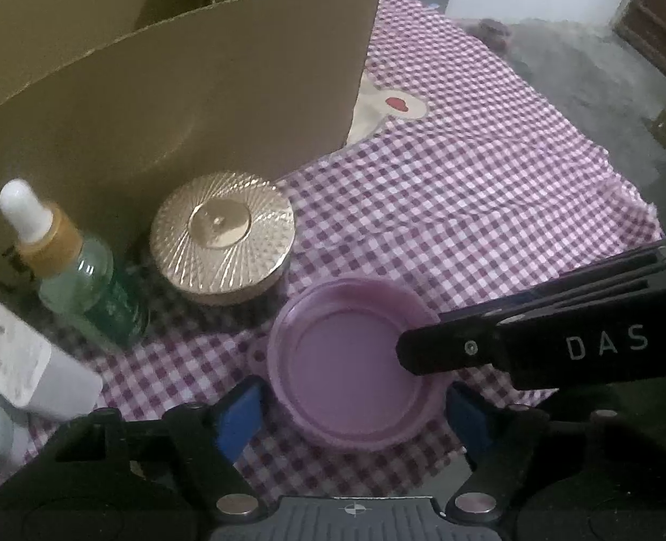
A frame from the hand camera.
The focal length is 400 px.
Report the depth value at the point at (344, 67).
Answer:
17.1 cm.
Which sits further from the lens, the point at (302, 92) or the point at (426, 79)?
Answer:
The point at (426, 79).
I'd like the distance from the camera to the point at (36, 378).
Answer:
10.6 cm.
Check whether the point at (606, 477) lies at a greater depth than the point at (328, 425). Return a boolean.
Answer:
False
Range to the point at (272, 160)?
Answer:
19.5 cm.
